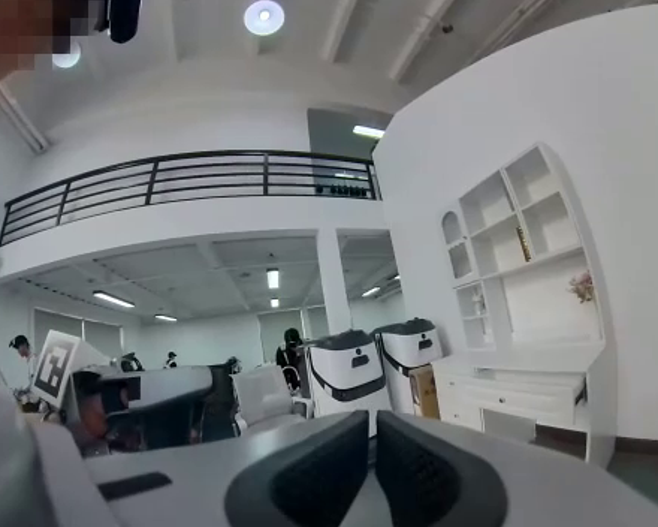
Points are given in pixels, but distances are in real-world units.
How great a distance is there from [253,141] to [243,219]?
5.010ft

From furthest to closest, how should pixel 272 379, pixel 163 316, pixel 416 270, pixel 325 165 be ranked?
1. pixel 163 316
2. pixel 325 165
3. pixel 416 270
4. pixel 272 379

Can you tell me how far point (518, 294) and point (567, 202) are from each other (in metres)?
0.744

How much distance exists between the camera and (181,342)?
19.363 feet

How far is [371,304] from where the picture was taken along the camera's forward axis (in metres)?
6.716

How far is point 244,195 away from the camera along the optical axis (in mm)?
2858

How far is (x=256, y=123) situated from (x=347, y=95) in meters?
1.805

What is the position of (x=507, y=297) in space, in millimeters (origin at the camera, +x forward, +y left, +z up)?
(1340, -1312, -216)

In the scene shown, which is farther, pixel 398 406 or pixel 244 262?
pixel 244 262

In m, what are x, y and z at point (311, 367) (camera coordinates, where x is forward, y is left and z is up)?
(1.709, 0.158, -0.826)

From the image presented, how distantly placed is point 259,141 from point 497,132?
317.2 centimetres

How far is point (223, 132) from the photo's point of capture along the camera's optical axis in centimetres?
330.0

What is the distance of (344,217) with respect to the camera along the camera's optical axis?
2945 mm

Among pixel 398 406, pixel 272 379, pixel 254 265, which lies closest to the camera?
pixel 398 406

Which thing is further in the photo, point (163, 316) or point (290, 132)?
point (163, 316)

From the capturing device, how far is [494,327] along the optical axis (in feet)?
4.066

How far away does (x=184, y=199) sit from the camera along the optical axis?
2.638 metres

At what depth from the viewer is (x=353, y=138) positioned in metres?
4.462

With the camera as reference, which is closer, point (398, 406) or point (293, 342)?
point (398, 406)

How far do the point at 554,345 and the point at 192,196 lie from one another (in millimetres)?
3820

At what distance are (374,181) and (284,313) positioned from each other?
15.599ft

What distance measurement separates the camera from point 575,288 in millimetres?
759

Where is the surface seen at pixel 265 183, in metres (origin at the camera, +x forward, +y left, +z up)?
(3.053, 0.864, 1.077)
